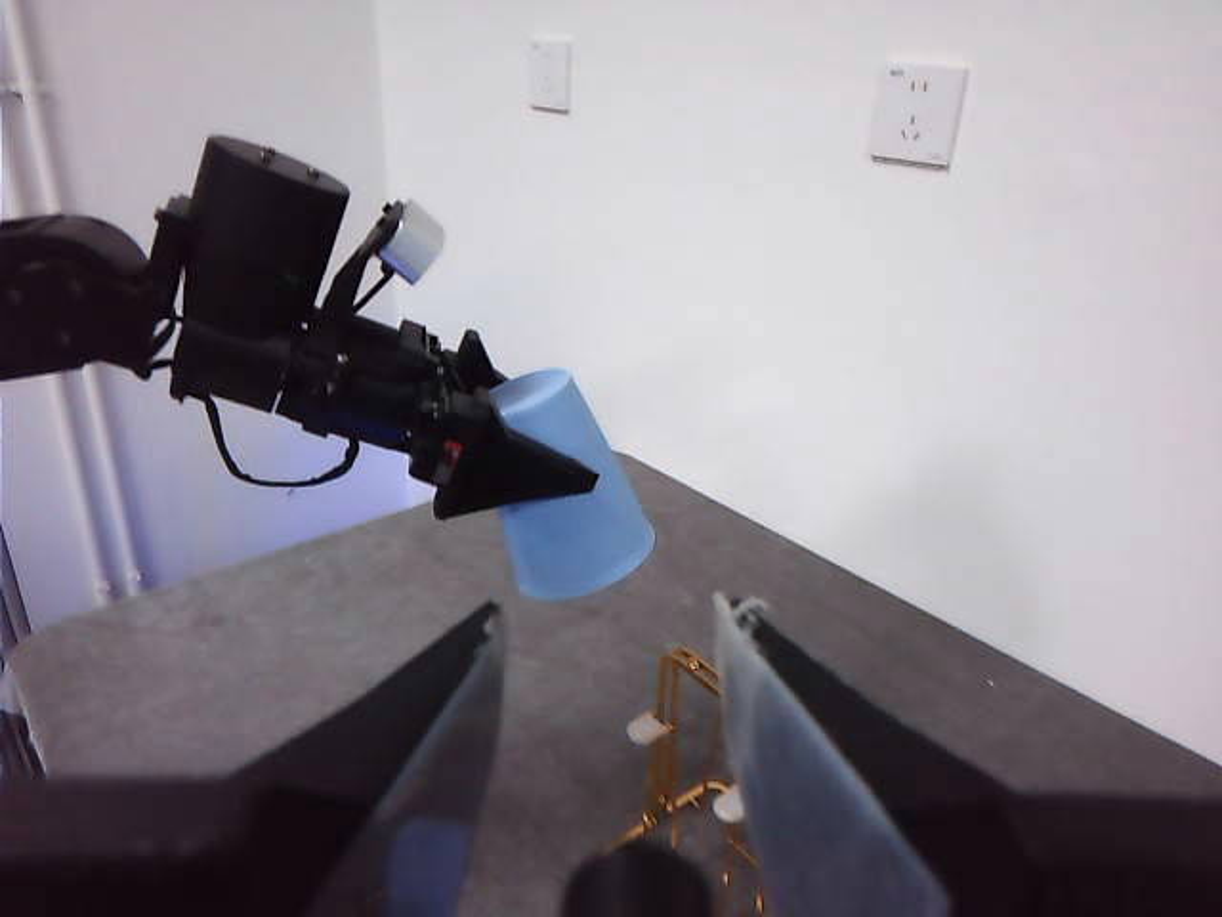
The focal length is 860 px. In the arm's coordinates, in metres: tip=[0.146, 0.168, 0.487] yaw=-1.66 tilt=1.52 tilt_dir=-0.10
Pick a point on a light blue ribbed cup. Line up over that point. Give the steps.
Light blue ribbed cup: pixel (575, 545)
Going straight down, the gripper lands: below the image
Gap right in the image ≈ -0.010 m
Gap up in the image ≈ 0.321 m
Image right, in the arm's axes = (cos(yaw), sin(yaw)) = (cos(-1.66), sin(-1.66)) = (-0.089, -0.996)
Image up, in the arm's axes = (-sin(yaw), cos(yaw)) = (0.996, -0.089)
Move = gap right × image right + gap up × image up = -0.010 × (-0.089, -0.996) + 0.321 × (0.996, -0.089) = (0.321, -0.019) m
New position = tip + move = (0.146, 0.168) + (0.321, -0.019) = (0.467, 0.149) m
Length of the move = √(0.321² + (-0.019)²) = 0.322 m
Lined up before the move (within 0.02 m)? 0.322 ≥ 0.02, so no
